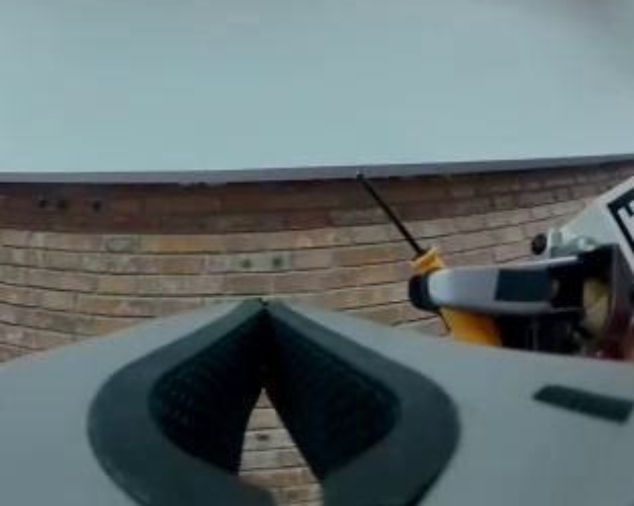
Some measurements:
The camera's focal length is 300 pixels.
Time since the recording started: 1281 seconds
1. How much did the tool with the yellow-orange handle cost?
Can't tell from the photo.
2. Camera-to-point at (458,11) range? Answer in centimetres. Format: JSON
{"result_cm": 105.4}
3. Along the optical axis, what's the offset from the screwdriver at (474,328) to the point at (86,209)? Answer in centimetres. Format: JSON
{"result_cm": 54.3}
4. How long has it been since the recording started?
It has been 1281 seconds since the recording started.
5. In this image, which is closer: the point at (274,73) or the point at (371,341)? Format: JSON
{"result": "point at (371,341)"}
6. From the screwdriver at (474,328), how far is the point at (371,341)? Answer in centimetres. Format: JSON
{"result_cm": 15.0}
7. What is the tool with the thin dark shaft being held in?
It is held in the jaws of a gripper on the right side of the photo.
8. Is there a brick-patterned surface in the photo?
Yes, a brick-patterned surface runs across the photo.
